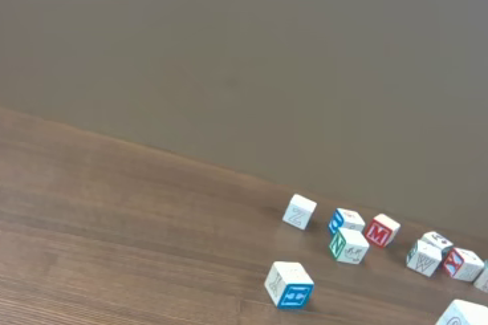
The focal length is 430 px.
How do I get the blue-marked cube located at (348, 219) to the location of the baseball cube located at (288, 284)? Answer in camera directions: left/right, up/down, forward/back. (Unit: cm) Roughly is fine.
left: 10, then down: 6, then back: 16

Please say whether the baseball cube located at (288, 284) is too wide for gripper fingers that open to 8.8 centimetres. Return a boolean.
False

